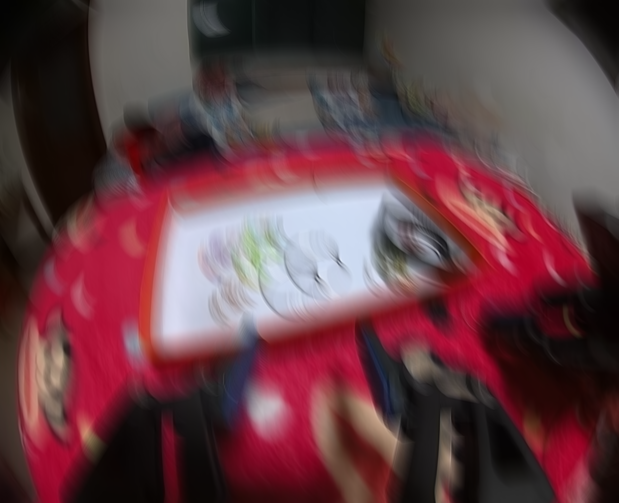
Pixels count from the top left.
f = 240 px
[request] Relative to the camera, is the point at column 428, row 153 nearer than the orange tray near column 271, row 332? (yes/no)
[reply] no
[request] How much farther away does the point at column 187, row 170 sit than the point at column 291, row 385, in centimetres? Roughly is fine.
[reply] Taking the point at column 291, row 385 as the reference, the point at column 187, row 170 is farther away by 23 cm.
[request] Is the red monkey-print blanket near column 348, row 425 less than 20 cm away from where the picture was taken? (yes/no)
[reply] yes
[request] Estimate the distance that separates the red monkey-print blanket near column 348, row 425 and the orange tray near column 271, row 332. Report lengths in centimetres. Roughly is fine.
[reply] The distance from the red monkey-print blanket near column 348, row 425 to the orange tray near column 271, row 332 is 8 cm.
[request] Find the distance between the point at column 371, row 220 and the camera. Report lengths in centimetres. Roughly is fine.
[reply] Looking through the camera, the point at column 371, row 220 is about 26 cm away.
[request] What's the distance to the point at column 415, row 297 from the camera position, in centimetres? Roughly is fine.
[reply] In camera coordinates, the point at column 415, row 297 has a depth of 17 cm.
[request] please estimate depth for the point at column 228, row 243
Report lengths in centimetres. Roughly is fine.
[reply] The distance from the camera to the point at column 228, row 243 is 22 cm.
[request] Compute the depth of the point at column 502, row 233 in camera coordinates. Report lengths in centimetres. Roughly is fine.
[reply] In this image, the depth of the point at column 502, row 233 is roughly 27 cm.
